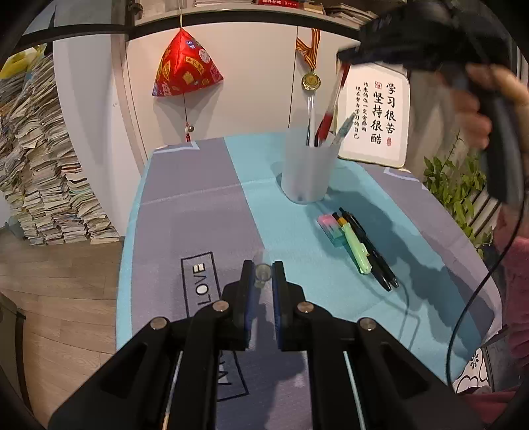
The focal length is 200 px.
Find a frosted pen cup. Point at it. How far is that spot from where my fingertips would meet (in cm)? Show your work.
Where the fingertips would meet: pixel (265, 268), depth ≈ 13.1 cm
Frosted pen cup: pixel (307, 166), depth ≈ 24.7 cm
Ahead = object depth - fingertip depth = 24.7 - 13.1 = 11.6 cm
Right of the fingertips ≈ 5.3 cm
Down from the fingertips ≈ -9.7 cm
Total distance = sqrt(ahead^2 + right^2 + down^2) = sqrt(11.6^2 + 5.3^2 + (-9.7)^2) = 16.0 cm
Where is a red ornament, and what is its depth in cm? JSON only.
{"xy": [186, 69], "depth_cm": 34.2}
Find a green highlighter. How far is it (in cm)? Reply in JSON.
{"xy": [359, 250], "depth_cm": 22.1}
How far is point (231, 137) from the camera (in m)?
0.441
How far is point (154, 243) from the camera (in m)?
0.229
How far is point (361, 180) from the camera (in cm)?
34.8
